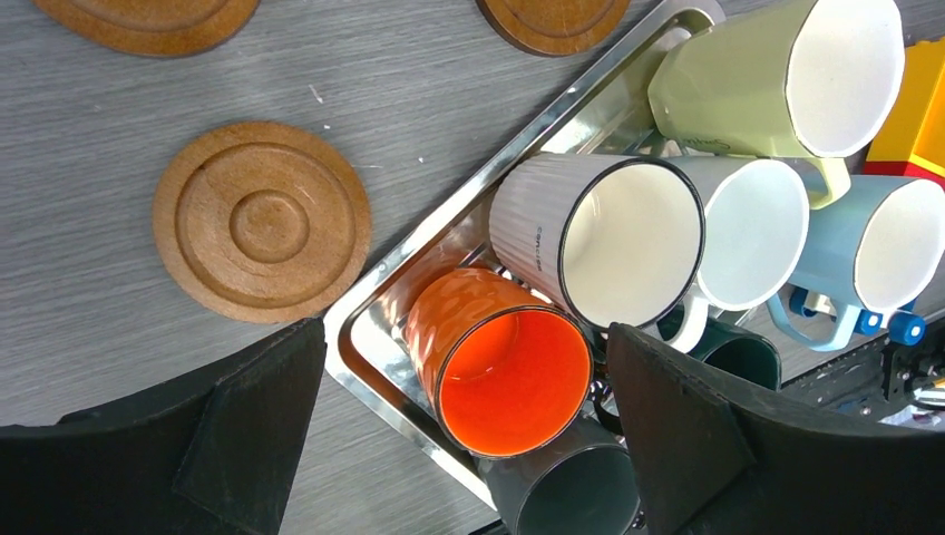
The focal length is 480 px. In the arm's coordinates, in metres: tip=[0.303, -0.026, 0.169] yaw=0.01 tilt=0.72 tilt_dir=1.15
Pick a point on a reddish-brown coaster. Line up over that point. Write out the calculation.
Reddish-brown coaster: at (261, 216)
Going straight down, the gripper lands at: (380, 244)
Error right in the picture: about -0.065 m
Error up in the picture: about 0.020 m
Picture right, in the arm's axes = (cos(yaw), sin(yaw)) = (cos(0.01), sin(0.01)) = (1.000, 0.010)
Picture up, in the arm's axes = (-sin(yaw), cos(yaw)) = (-0.010, 1.000)
Move = error right * picture right + error up * picture up = -0.065 * (1.000, 0.010) + 0.020 * (-0.010, 1.000) = (-0.065, 0.019) m
Target = tip + move = (0.303, -0.026) + (-0.065, 0.019) = (0.238, -0.007) m
Distance to move = sqrt((-0.065)^2 + 0.019^2) = 0.068 m
Lined up before the move (within 0.02 m)? 0.068 >= 0.02, so no
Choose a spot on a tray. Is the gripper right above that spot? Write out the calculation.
Tray: at (598, 117)
Going straight down, the gripper lands at: (380, 244)
Error right in the picture: about 0.147 m
Error up in the picture: about 0.078 m
Picture right, in the arm's axes = (cos(yaw), sin(yaw)) = (cos(0.01), sin(0.01)) = (1.000, 0.010)
Picture up, in the arm's axes = (-sin(yaw), cos(yaw)) = (-0.010, 1.000)
Move = error right * picture right + error up * picture up = 0.147 * (1.000, 0.010) + 0.078 * (-0.010, 1.000) = (0.146, 0.079) m
Target = tip + move = (0.303, -0.026) + (0.146, 0.079) = (0.449, 0.053) m
Distance to move = sqrt(0.146^2 + 0.079^2) = 0.166 m
Lined up (within 0.02 m)? 0.166 >= 0.02, so no
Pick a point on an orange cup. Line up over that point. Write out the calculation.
Orange cup: at (500, 351)
Going straight down, the gripper lands at: (380, 244)
Error right in the picture: about 0.074 m
Error up in the picture: about -0.075 m
Picture right, in the arm's axes = (cos(yaw), sin(yaw)) = (cos(0.01), sin(0.01)) = (1.000, 0.010)
Picture up, in the arm's axes = (-sin(yaw), cos(yaw)) = (-0.010, 1.000)
Move = error right * picture right + error up * picture up = 0.074 * (1.000, 0.010) + (-0.075) * (-0.010, 1.000) = (0.075, -0.074) m
Target = tip + move = (0.303, -0.026) + (0.075, -0.074) = (0.378, -0.100) m
Distance to move = sqrt(0.075^2 + (-0.074)^2) = 0.105 m
Lined up before the move (within 0.02 m)? 0.105 >= 0.02, so no
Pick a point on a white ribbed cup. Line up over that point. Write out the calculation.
White ribbed cup: at (595, 217)
Going straight down, the gripper lands at: (380, 244)
Error right in the picture: about 0.142 m
Error up in the picture: about 0.012 m
Picture right, in the arm's axes = (cos(yaw), sin(yaw)) = (cos(0.01), sin(0.01)) = (1.000, 0.010)
Picture up, in the arm's axes = (-sin(yaw), cos(yaw)) = (-0.010, 1.000)
Move = error right * picture right + error up * picture up = 0.142 * (1.000, 0.010) + 0.012 * (-0.010, 1.000) = (0.142, 0.013) m
Target = tip + move = (0.303, -0.026) + (0.142, 0.013) = (0.445, -0.013) m
Distance to move = sqrt(0.142^2 + 0.013^2) = 0.143 m
Lined up before the move (within 0.02 m)? 0.143 >= 0.02, so no
